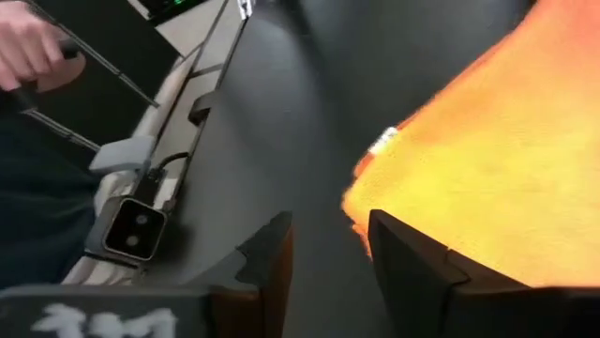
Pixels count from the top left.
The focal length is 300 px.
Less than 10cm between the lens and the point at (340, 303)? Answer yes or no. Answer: no
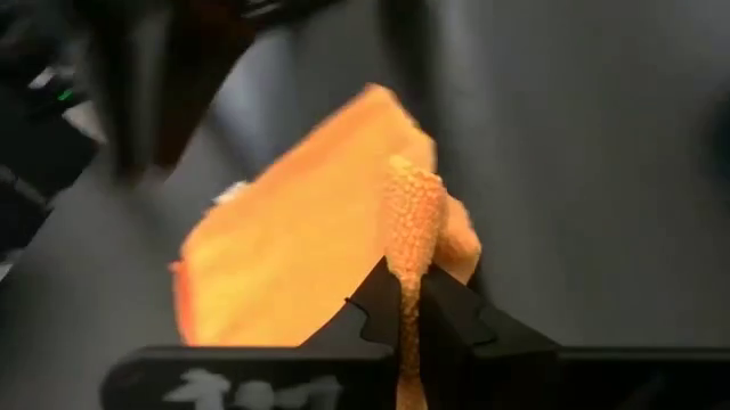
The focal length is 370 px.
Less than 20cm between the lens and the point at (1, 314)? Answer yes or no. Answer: no
